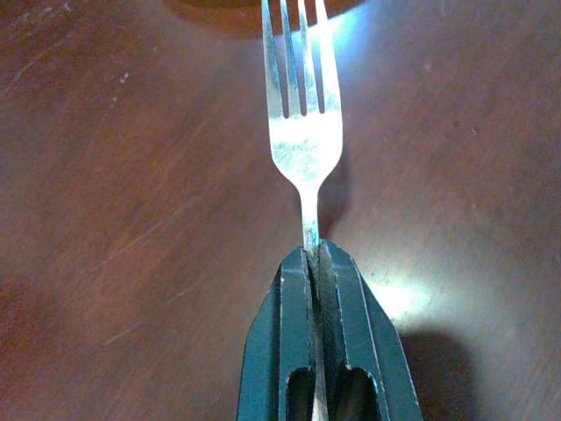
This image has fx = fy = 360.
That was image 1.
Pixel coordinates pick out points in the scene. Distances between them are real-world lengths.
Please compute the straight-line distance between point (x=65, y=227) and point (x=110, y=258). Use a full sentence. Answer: The vector from point (x=65, y=227) to point (x=110, y=258) has a length of 3.7 cm.
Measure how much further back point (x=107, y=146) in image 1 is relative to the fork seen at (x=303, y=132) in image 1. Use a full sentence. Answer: The difference in camera distance, point (x=107, y=146) in image 1 minus the fork seen at (x=303, y=132) in image 1, is 7.8 cm.
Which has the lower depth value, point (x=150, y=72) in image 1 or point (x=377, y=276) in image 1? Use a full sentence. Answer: Comparing how far point (x=150, y=72) in image 1 and point (x=377, y=276) in image 1 are from the camera, the nearer is point (x=377, y=276) in image 1.
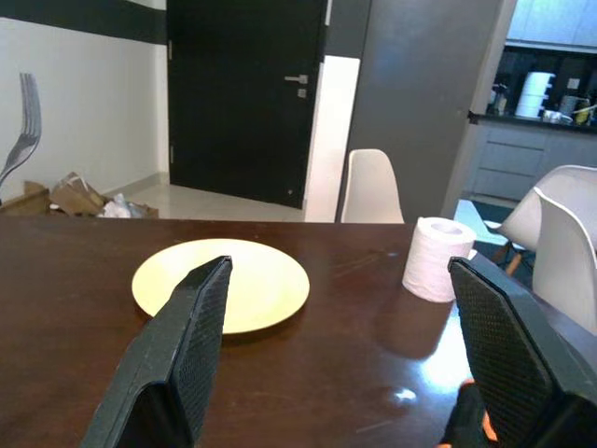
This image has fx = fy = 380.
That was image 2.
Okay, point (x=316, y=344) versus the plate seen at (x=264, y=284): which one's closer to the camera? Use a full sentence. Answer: The nearer to the camera, of point (x=316, y=344) and the plate seen at (x=264, y=284), is point (x=316, y=344).
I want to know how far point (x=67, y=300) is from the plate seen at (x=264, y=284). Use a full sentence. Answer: The distance from point (x=67, y=300) to the plate seen at (x=264, y=284) is 23.0 cm.
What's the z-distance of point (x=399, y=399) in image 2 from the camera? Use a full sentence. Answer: Measured from the camera, point (x=399, y=399) in image 2 is 34.3 cm away.
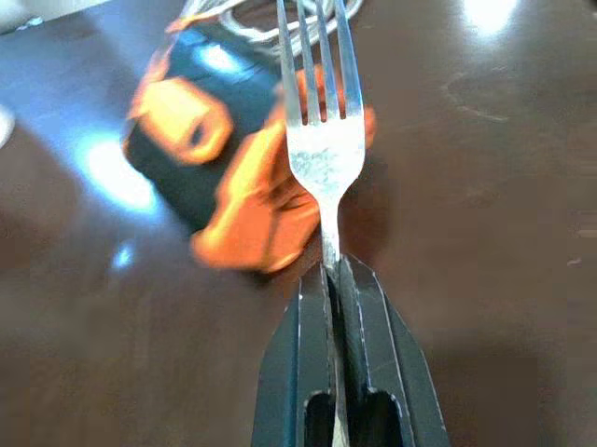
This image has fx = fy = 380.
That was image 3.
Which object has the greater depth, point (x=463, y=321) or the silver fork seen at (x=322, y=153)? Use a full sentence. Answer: Of point (x=463, y=321) and the silver fork seen at (x=322, y=153), the more distant from the viewpoint is point (x=463, y=321).
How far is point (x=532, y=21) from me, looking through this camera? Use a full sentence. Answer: Relative to the camera, point (x=532, y=21) sits at a depth of 22.1 cm.
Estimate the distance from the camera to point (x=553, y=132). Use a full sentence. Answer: The distance between the lens and point (x=553, y=132) is 18.5 cm.
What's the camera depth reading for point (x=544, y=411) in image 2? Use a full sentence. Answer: The image puts point (x=544, y=411) in image 2 at a depth of 6.6 cm.
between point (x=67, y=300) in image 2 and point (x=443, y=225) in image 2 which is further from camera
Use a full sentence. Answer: In terms of distance to the camera, between point (x=67, y=300) in image 2 and point (x=443, y=225) in image 2 the larger belongs to point (x=443, y=225) in image 2.
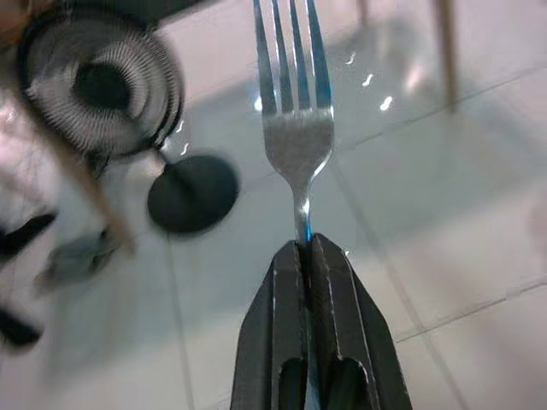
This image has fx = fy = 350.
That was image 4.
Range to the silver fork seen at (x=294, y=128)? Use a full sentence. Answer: The camera's distance to the silver fork seen at (x=294, y=128) comes out to 11.7 cm.
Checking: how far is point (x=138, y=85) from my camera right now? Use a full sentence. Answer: The image puts point (x=138, y=85) at a depth of 76.1 cm.
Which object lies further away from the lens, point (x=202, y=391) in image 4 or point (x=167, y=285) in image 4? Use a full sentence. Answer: Between point (x=202, y=391) in image 4 and point (x=167, y=285) in image 4, the greater distance from the camera belongs to point (x=167, y=285) in image 4.
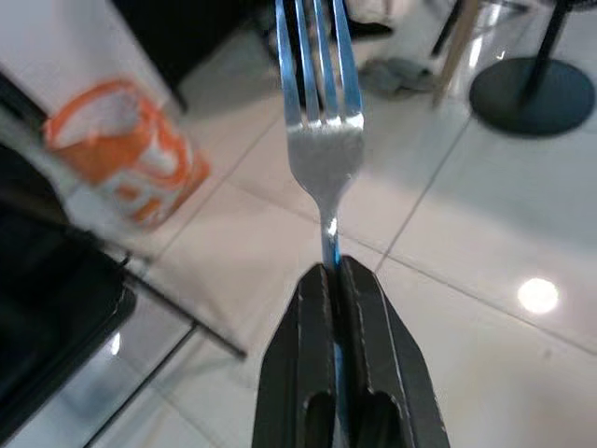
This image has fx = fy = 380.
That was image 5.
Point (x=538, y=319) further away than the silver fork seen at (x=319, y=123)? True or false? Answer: true
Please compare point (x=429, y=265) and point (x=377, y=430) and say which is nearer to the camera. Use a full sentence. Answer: Point (x=429, y=265) and point (x=377, y=430) differ in depth, and the closer of them is point (x=377, y=430).
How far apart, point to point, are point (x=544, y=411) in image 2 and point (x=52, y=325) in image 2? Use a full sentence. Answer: Measured in 3D, the distance from point (x=544, y=411) in image 2 to point (x=52, y=325) in image 2 is 44.5 cm.
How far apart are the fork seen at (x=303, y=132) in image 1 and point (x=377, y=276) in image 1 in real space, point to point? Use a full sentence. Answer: The straight-line distance between the fork seen at (x=303, y=132) in image 1 and point (x=377, y=276) in image 1 is 5.9 cm.
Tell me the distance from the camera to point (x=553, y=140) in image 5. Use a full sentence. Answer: From the lens, point (x=553, y=140) in image 5 is about 92.0 cm away.
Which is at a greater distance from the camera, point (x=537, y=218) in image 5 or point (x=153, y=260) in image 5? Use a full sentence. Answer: Measured from the camera, the farther of point (x=537, y=218) in image 5 and point (x=153, y=260) in image 5 is point (x=153, y=260) in image 5.
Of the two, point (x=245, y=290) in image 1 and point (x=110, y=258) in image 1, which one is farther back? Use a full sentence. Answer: Of point (x=245, y=290) in image 1 and point (x=110, y=258) in image 1, the more remote from the camera is point (x=110, y=258) in image 1.
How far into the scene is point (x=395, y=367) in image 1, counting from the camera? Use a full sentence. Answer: The z-distance from the camera to point (x=395, y=367) in image 1 is 6.6 cm.
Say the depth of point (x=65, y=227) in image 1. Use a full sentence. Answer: The camera is separated from point (x=65, y=227) in image 1 by 17.9 cm.
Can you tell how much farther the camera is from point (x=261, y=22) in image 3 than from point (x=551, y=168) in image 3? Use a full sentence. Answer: Along the optical axis, point (x=261, y=22) in image 3 lies beyond point (x=551, y=168) in image 3 by 12.0 cm.
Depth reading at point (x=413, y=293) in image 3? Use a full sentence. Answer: Point (x=413, y=293) in image 3 lies at roughly 16.8 cm from the camera.
